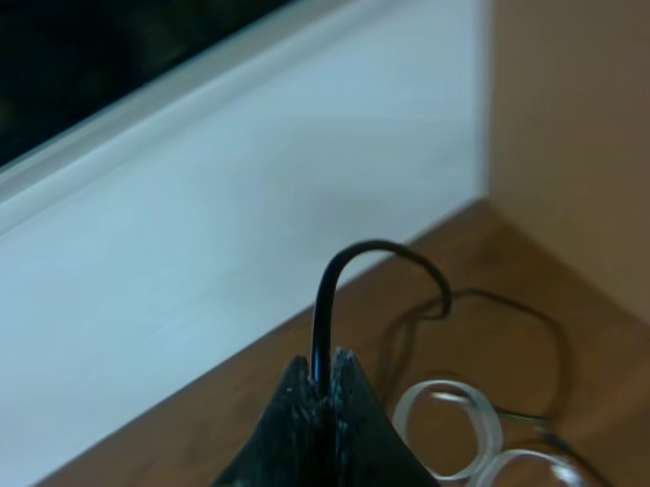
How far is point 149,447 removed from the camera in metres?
0.592

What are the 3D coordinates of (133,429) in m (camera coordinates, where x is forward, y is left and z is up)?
(0.612, 0.272, -0.264)

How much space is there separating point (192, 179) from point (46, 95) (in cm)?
15.4

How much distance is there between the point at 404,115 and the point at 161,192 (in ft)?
0.917

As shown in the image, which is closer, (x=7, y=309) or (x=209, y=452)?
(x=7, y=309)

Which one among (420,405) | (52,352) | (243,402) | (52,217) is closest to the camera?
(52,217)

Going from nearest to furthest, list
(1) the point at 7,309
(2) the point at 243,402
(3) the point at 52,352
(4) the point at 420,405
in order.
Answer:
(1) the point at 7,309 < (3) the point at 52,352 < (4) the point at 420,405 < (2) the point at 243,402

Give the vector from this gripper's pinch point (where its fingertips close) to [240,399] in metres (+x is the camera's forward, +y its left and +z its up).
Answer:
(0.508, 0.114, -0.181)

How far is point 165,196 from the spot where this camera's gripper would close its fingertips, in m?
0.367

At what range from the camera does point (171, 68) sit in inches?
16.32

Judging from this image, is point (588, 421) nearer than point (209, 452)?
Yes

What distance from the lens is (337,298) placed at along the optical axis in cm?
66.2

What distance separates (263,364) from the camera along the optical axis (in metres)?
0.626

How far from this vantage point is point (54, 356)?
46.9cm

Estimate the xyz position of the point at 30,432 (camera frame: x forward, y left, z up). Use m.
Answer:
(0.521, 0.359, -0.230)

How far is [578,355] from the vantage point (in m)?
0.536

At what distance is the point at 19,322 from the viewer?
424 millimetres

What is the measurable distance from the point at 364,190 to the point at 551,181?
0.738 feet

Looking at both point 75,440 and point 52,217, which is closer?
point 52,217

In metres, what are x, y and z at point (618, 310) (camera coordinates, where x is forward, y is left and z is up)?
(0.555, -0.365, -0.084)

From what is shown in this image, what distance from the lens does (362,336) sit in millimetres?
616

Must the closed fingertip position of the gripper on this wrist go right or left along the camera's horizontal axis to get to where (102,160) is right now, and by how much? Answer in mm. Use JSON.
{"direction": "left", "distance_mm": 191}

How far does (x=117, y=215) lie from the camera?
0.407 metres

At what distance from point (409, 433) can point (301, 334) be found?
200mm

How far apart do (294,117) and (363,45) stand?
95mm

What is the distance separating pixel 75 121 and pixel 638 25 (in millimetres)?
489

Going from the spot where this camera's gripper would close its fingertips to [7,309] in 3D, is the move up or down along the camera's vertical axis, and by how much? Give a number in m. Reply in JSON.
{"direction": "down", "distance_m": 0.029}
